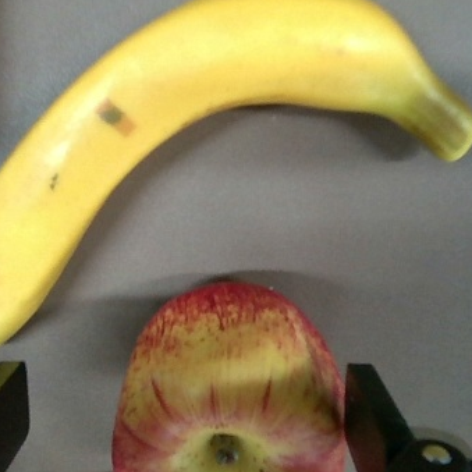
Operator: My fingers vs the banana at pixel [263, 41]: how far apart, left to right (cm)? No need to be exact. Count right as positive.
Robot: +2
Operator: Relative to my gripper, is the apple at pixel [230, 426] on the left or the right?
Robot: right
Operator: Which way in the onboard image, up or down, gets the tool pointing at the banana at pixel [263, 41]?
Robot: up
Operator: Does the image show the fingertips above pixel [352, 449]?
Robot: yes
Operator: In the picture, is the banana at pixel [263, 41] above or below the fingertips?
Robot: above
